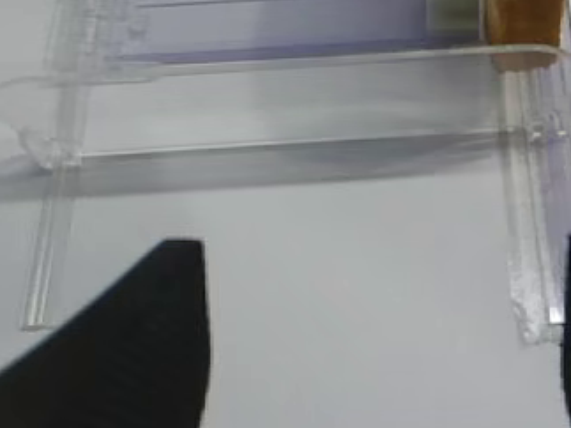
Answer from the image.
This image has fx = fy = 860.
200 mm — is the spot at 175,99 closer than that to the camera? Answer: Nope.
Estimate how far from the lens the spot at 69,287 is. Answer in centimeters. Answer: 32.0
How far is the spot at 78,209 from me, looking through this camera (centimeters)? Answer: 32.9
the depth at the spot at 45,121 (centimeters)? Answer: 34.3
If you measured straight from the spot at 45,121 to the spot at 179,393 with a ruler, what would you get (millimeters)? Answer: 254
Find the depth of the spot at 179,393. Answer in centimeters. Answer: 10.9
